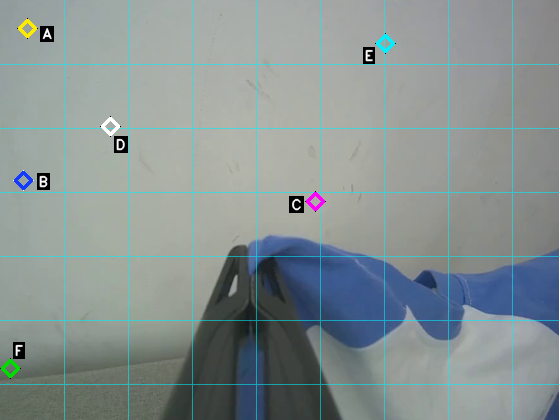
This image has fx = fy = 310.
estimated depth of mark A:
9.9 inches
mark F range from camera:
16.7 inches
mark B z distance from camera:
12.2 inches
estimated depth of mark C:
17.4 inches
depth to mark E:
14.1 inches
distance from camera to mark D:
12.3 inches
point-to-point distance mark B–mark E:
16.6 inches
